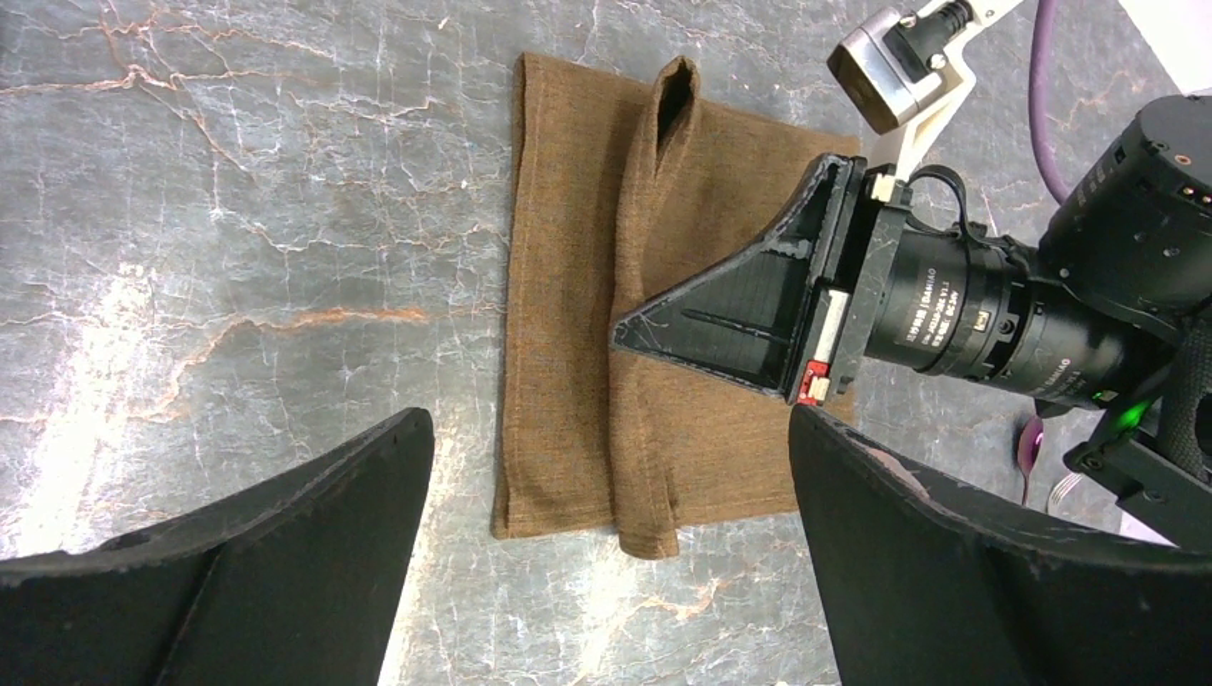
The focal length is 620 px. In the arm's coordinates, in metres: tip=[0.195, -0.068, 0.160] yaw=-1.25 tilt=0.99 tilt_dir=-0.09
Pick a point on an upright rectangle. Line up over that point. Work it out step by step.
Upright rectangle: at (565, 285)
Going straight down, the gripper lands at: (435, 384)
Gap right in the image ≈ 0.065 m
Gap up in the image ≈ 0.047 m
Image right, in the arm's axes = (cos(yaw), sin(yaw)) = (cos(-1.25), sin(-1.25)) = (0.315, -0.949)
Image up, in the arm's axes = (-sin(yaw), cos(yaw)) = (0.949, 0.315)
Move = gap right × image right + gap up × image up = 0.065 × (0.315, -0.949) + 0.047 × (0.949, 0.315) = (0.065, -0.047) m
Target = tip + move = (0.195, -0.068) + (0.065, -0.047) = (0.260, -0.115) m
Length of the move = √(0.065² + (-0.047)²) = 0.080 m
Lined up already (within 0.02 m)? 0.080 ≥ 0.02, so no
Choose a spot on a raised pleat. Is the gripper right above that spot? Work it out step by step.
Raised pleat: at (672, 107)
Going straight down, the gripper lands at: (435, 384)
Gap right in the image ≈ 0.122 m
Gap up in the image ≈ 0.143 m
Image right, in the arm's axes = (cos(yaw), sin(yaw)) = (cos(-1.25), sin(-1.25)) = (0.315, -0.949)
Image up, in the arm's axes = (-sin(yaw), cos(yaw)) = (0.949, 0.315)
Move = gap right × image right + gap up × image up = 0.122 × (0.315, -0.949) + 0.143 × (0.949, 0.315) = (0.174, -0.071) m
Target = tip + move = (0.195, -0.068) + (0.174, -0.071) = (0.369, -0.139) m
Length of the move = √(0.174² + (-0.071)²) = 0.188 m
Lined up (within 0.02 m)? 0.188 ≥ 0.02, so no
